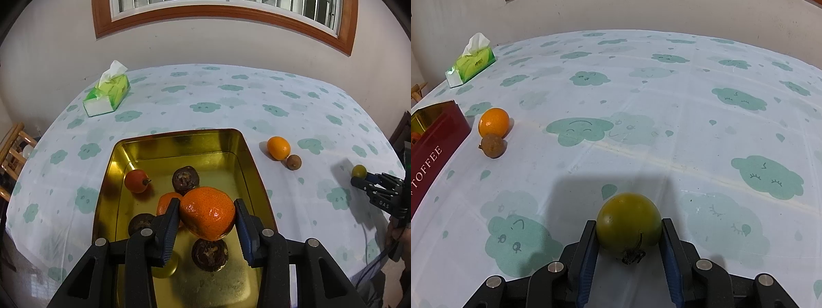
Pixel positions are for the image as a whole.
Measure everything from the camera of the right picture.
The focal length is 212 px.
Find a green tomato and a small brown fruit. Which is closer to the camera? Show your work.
Green tomato: at (629, 227), depth ≈ 9.9 cm
Small brown fruit: at (493, 146), depth ≈ 17.1 cm
Comparison: 9.9 < 17.1
Closer: green tomato
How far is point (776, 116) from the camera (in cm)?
20.1
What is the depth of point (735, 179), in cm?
14.7
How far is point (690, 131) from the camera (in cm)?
18.6
